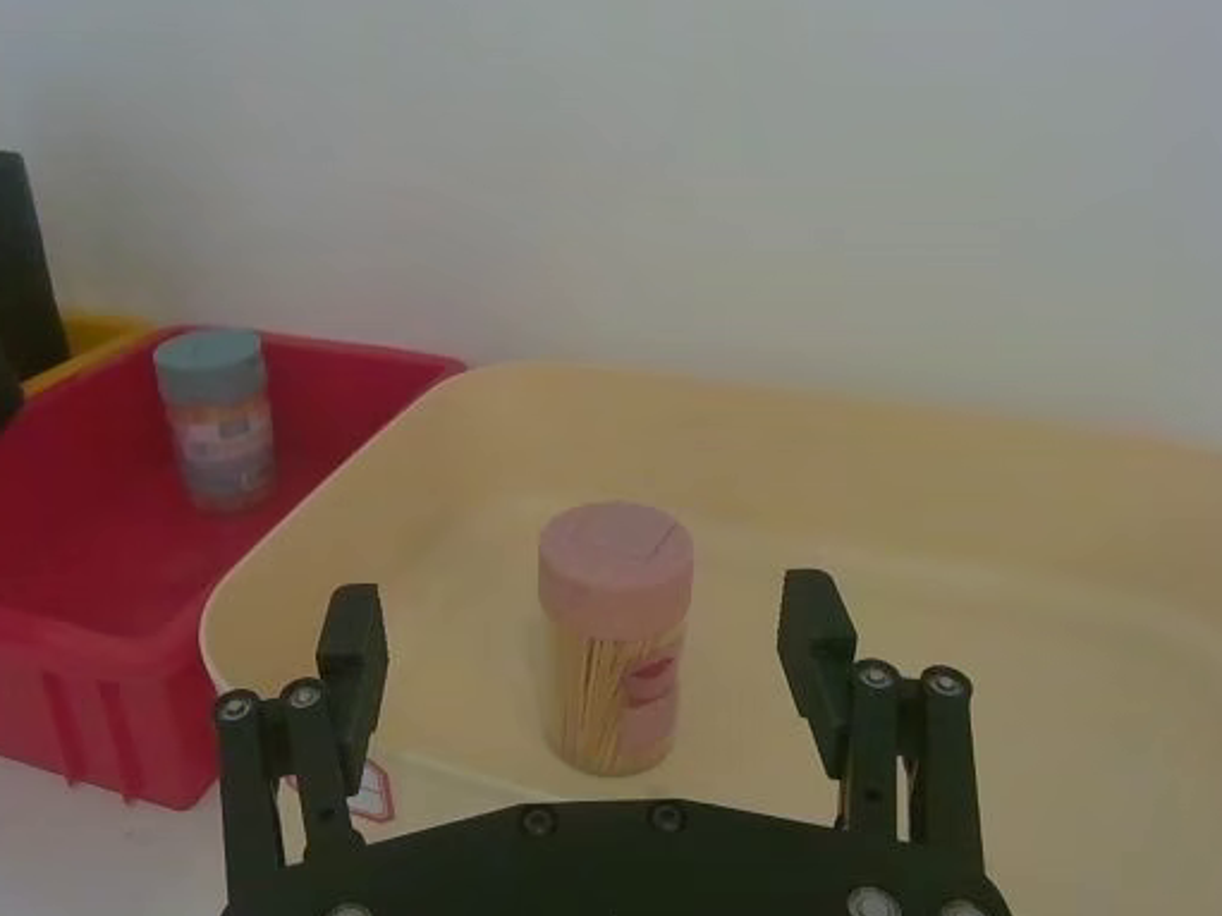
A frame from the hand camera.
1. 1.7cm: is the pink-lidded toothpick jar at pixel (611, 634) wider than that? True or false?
True
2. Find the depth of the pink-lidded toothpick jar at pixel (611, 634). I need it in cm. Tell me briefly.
The z-distance from the camera to the pink-lidded toothpick jar at pixel (611, 634) is 28.9cm.
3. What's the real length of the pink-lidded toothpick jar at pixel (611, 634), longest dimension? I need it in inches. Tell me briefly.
In real life, the pink-lidded toothpick jar at pixel (611, 634) is about 3.6in long.
